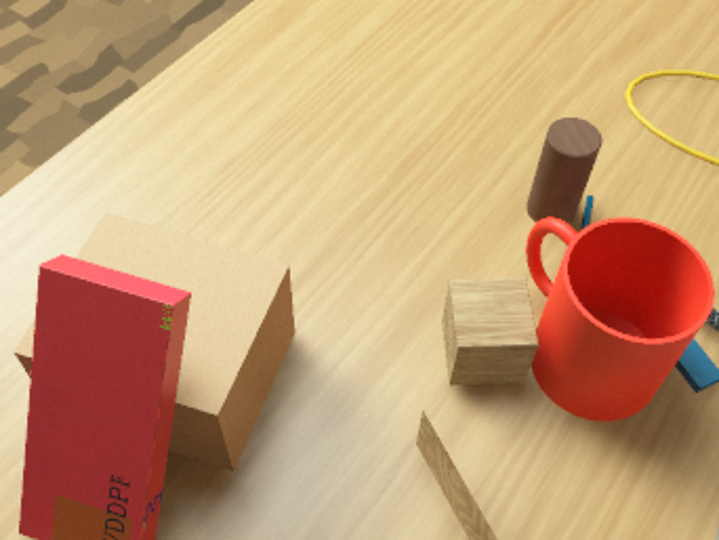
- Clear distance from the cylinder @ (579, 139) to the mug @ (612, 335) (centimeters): 5.3
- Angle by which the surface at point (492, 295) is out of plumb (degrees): 90
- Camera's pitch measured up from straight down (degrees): 35
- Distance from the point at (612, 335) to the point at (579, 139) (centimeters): 16.8
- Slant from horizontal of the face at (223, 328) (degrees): 0
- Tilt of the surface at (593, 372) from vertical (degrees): 0
